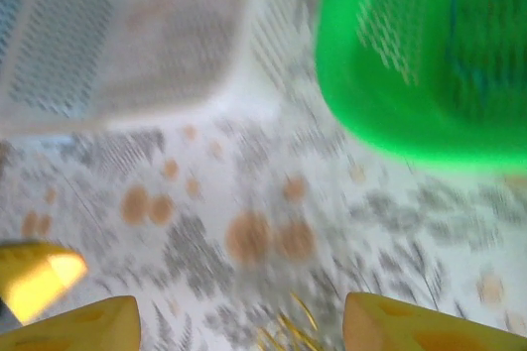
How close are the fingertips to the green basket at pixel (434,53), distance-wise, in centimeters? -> 21.9 centimeters
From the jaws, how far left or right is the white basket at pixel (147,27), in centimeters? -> left: 10.4 centimeters
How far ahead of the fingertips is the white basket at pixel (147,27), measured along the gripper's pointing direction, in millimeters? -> 413 millimeters
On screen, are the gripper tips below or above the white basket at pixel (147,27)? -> below
